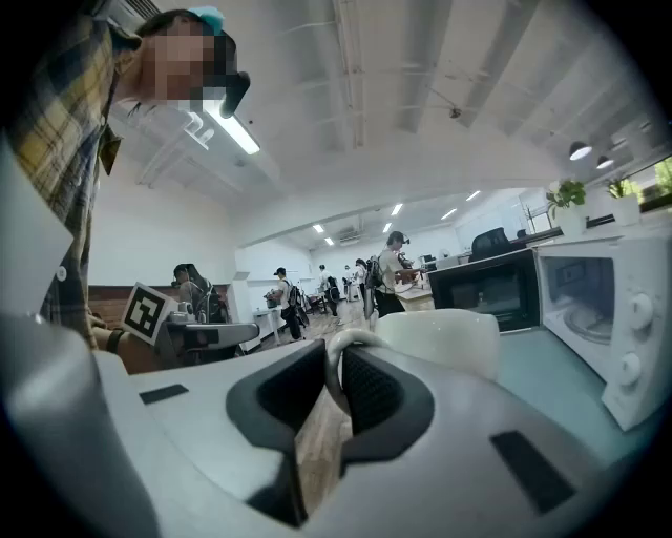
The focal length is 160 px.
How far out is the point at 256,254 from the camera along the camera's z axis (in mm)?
3719

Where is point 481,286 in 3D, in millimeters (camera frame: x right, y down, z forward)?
(457, 67, 396)

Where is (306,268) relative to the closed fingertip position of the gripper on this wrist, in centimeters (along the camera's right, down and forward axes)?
(-96.1, 4.6, 482.1)

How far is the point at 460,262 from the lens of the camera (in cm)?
149.0

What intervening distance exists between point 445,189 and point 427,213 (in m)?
2.09

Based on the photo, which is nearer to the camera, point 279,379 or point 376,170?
point 279,379

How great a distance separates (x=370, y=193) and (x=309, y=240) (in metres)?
2.61

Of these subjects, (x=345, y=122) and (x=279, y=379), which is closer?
(x=279, y=379)

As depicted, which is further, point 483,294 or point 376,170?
point 376,170

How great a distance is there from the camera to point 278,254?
4.55m

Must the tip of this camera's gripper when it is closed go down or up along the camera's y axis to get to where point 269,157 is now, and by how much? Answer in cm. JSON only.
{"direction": "up", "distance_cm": 193.3}

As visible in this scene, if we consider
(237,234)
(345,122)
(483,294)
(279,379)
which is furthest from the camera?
(237,234)

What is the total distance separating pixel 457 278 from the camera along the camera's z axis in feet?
1.46

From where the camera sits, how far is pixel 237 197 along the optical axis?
9.761 ft

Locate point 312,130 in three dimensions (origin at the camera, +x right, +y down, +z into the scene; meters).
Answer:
(-0.392, -2.161, 2.079)

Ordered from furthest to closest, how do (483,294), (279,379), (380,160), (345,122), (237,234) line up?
(237,234) > (380,160) > (345,122) > (483,294) > (279,379)

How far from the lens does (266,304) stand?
12.022ft

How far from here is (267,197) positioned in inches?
118.19

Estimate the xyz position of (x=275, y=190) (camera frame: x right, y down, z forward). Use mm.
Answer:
(-1258, -1536, 2965)

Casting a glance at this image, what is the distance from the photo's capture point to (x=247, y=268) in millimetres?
3265

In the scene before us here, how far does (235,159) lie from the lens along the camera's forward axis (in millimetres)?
2079

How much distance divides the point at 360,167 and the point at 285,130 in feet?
4.85

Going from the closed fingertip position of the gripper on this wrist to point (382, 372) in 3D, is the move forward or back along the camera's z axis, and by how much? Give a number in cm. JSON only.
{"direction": "back", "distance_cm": 3.8}

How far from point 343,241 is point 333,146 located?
2.77 meters

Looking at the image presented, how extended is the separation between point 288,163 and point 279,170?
234mm

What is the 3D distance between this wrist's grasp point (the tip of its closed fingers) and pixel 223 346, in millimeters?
169

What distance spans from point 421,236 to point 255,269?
4948 millimetres
